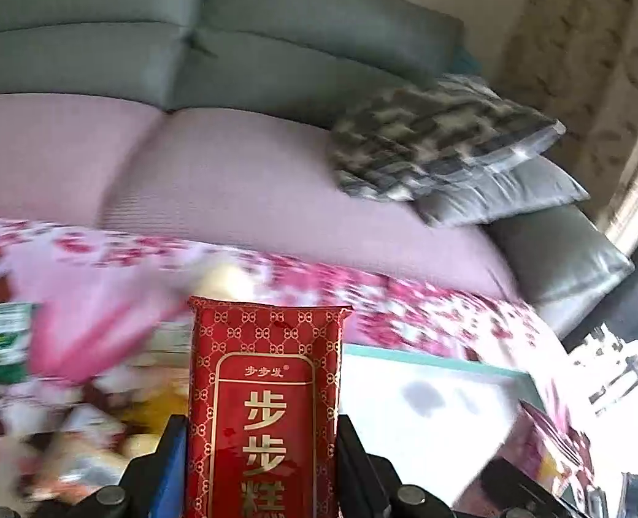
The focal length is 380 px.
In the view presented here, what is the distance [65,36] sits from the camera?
71.3 centimetres

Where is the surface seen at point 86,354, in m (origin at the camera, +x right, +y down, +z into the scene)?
(-0.196, 0.076, 0.267)

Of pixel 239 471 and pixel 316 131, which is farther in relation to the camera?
pixel 316 131

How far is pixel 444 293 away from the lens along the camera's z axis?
537mm

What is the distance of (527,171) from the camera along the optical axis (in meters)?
0.682

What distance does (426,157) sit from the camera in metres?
0.615

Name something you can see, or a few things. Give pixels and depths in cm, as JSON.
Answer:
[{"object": "tray", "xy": [430, 360], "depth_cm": 37.7}, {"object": "red snack packet", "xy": [264, 434], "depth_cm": 10.2}, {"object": "grey sofa", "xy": [86, 49], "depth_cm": 74.0}, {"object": "green packet", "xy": [3, 349], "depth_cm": 21.0}]

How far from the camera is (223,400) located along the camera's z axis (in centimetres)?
10.6

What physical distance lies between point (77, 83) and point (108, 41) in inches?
5.50

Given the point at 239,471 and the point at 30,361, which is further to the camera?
the point at 30,361

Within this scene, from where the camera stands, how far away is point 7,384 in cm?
21.2

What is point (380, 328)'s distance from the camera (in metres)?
0.427

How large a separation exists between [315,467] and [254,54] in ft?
3.279

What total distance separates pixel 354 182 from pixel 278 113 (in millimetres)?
414

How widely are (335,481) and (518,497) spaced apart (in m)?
0.107

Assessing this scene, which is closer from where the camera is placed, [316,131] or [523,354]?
[523,354]

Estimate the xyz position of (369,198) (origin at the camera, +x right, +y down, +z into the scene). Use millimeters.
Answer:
(87, -105, 636)

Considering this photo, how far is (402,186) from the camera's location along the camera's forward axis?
639mm
